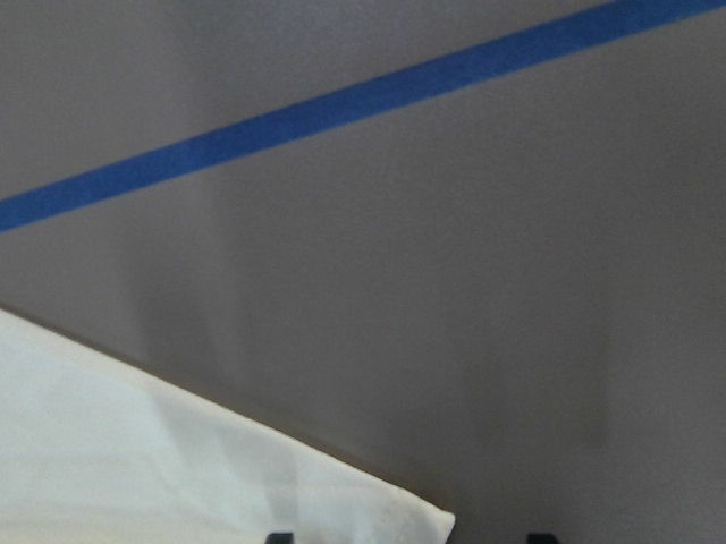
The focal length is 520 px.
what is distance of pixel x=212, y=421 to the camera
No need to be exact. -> Estimated at 0.17 meters.
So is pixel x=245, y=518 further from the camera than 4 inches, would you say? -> yep
